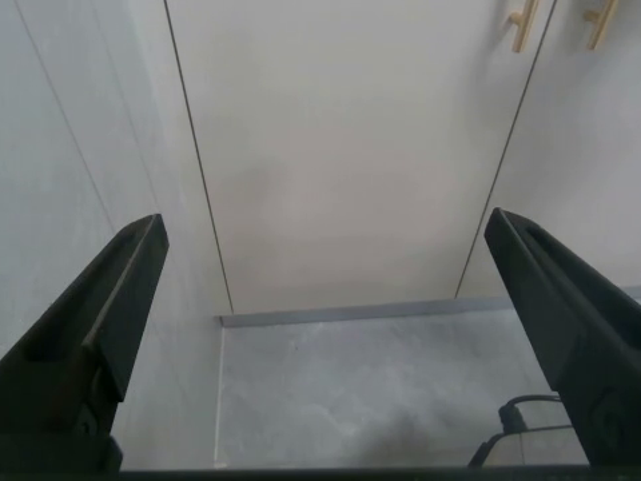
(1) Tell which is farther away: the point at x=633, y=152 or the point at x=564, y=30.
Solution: point at x=633, y=152
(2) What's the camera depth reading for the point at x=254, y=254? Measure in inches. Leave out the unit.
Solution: 25.1
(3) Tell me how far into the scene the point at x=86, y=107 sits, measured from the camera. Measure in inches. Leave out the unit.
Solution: 11.3
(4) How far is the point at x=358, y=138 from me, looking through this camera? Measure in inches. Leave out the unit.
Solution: 20.1
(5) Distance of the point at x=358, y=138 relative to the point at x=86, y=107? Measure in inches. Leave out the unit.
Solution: 11.9
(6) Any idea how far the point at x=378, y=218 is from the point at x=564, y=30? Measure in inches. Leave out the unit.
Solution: 11.6
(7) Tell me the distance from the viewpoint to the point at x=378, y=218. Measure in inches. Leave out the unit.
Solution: 24.1
